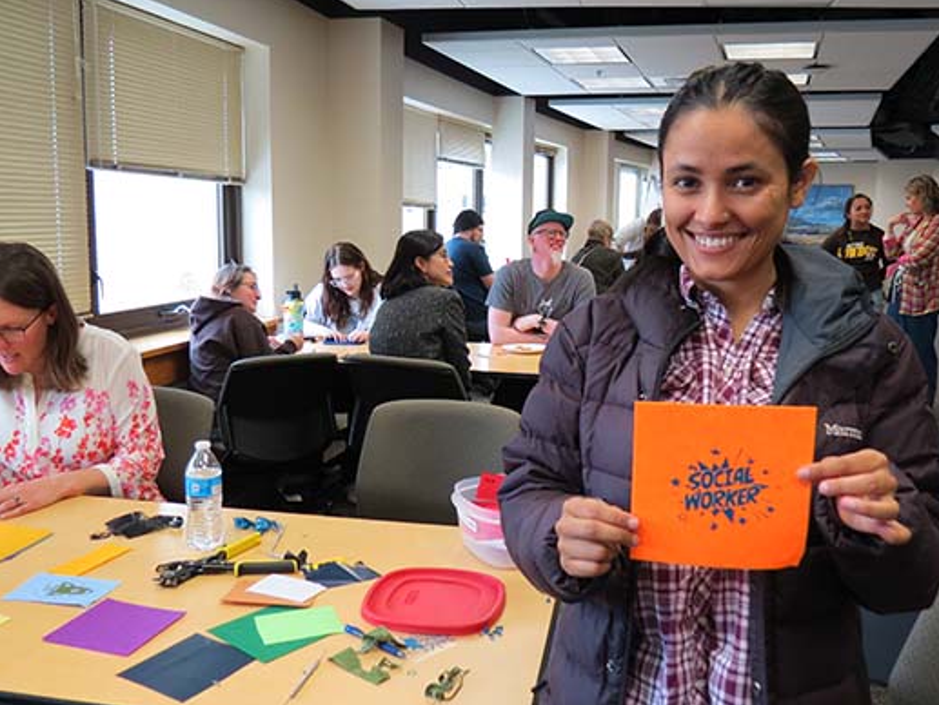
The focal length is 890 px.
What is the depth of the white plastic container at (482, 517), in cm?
181.9
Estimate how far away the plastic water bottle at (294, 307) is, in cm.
488.3
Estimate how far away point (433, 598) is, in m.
1.630
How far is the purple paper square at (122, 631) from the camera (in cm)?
153.0
